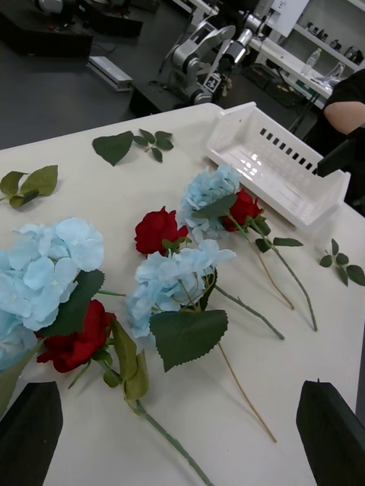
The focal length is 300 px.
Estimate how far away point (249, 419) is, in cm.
39.0
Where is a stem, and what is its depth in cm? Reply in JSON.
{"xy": [252, 311], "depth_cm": 49.0}
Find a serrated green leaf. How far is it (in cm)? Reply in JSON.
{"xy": [175, 338], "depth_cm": 31.2}
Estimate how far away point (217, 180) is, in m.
0.514
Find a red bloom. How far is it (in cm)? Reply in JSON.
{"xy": [243, 205], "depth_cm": 58.4}
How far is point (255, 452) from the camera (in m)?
0.366
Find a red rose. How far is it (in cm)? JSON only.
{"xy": [151, 231], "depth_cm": 45.6}
